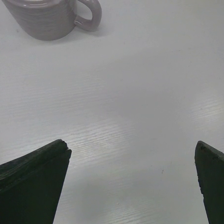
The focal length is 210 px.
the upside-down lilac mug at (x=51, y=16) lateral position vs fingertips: 11 cm to the left.
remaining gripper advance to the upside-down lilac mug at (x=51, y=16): 20 cm.
